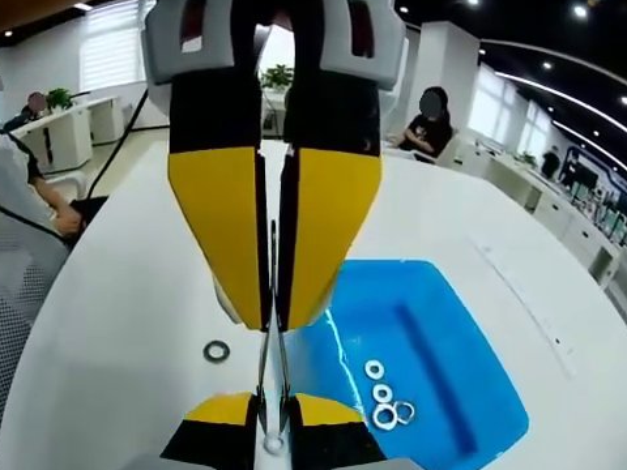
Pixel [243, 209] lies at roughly 63 millimeters from the camera.
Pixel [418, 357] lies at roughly 202 millimeters from the camera.
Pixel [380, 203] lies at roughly 462 millimeters from the camera.
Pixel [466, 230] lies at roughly 456 millimeters from the camera.
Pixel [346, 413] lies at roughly 80 millimeters from the camera.
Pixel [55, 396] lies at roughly 100 millimeters from the camera.
